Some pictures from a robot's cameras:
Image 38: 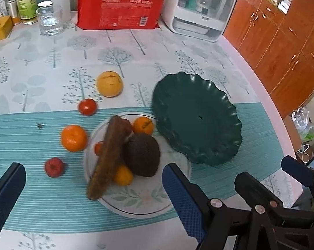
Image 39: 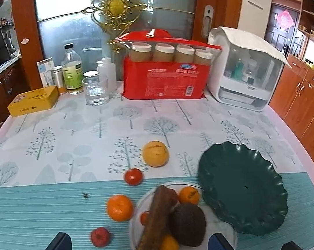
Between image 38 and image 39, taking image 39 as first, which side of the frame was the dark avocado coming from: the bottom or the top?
The bottom
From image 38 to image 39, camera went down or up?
Up
